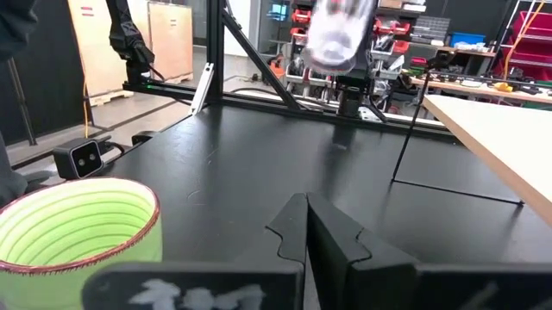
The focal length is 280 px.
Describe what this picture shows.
A black tabletop in a workshop holds a ribbed light green container with a reddish-brown rim, with black gripper fingers in front, a light-coloured board at the right, and shelves and crates behind.

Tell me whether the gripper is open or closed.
The gripper looks closed, with its black fingers together.

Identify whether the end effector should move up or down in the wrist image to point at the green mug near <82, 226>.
down

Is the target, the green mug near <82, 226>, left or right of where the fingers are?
left

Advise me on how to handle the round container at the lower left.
Grip it gently by its rim or sides and keep it upright so that it doesn't tip over.

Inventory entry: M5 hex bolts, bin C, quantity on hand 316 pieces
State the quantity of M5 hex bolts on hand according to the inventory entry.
The entry lists 316 pieces on hand.

